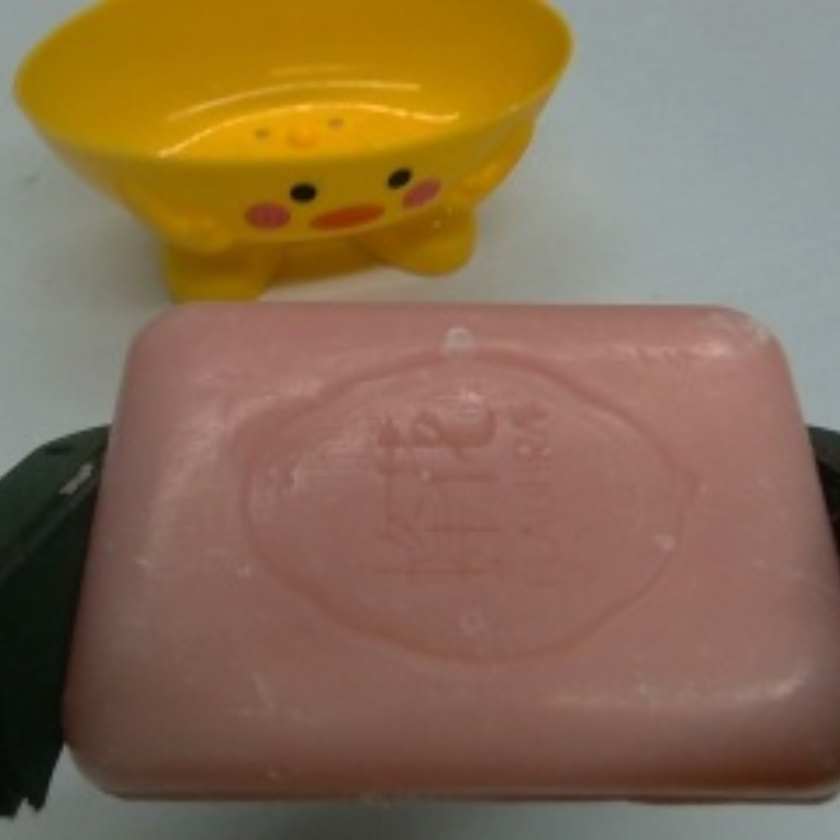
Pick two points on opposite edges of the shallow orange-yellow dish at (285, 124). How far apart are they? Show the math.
Actual size ≈ 10.3 cm
Opposite edges: (54, 150), (523, 150)
Size in pixels = 523 - 54 = 469 px
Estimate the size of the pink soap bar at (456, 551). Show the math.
Actual size ≈ 7.3 cm
Opposite edges: (93, 549), (835, 554)
Size in pixels = √((835 - 93)² + (554 - 549)²) = 742 px
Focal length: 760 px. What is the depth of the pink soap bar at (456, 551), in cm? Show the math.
Distance = focal length × actual size / size in pixels = 760 × 7.3 / 742 = 7.5 cm
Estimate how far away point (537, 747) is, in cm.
6.6
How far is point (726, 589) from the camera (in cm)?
7.1
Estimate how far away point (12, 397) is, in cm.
18.5
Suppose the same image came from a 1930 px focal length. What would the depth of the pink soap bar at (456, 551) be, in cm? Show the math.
Distance = focal length × actual size / size in pixels = 1930 × 7.3 / 742 = 19.0 cm
